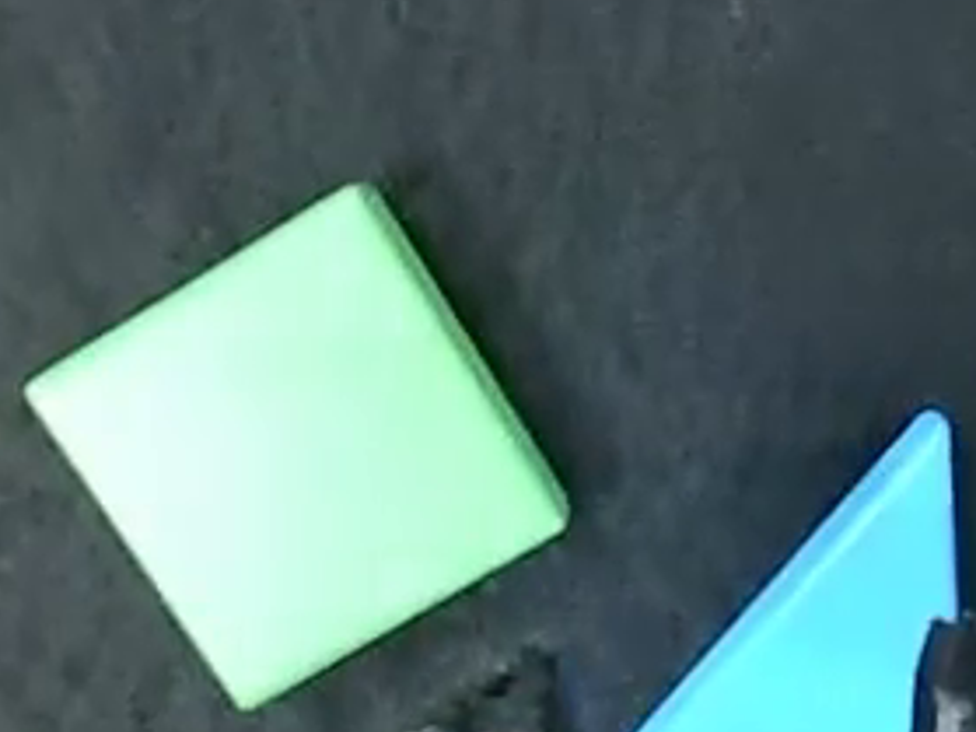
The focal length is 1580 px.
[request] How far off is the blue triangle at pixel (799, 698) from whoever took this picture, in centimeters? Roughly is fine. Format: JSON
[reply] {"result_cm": 14}
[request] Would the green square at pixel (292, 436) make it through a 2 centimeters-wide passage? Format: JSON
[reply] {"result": false}
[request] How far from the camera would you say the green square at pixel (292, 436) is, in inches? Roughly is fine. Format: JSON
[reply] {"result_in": 5}
